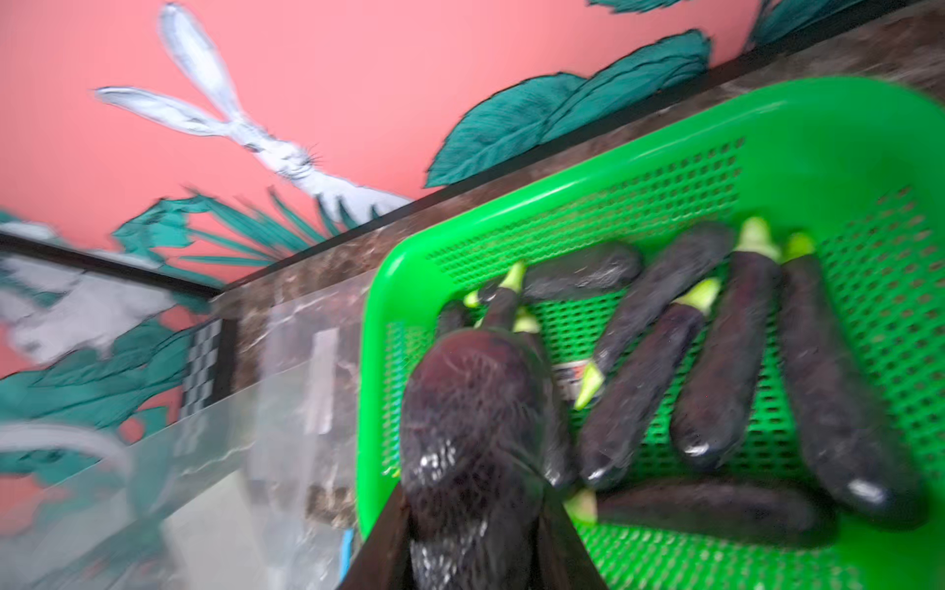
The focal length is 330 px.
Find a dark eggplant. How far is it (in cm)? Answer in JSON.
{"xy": [716, 396], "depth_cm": 20.9}
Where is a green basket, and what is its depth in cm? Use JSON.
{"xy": [818, 154], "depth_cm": 18.9}
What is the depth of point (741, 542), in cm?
19.4
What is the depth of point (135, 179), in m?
0.451
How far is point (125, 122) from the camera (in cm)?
36.9
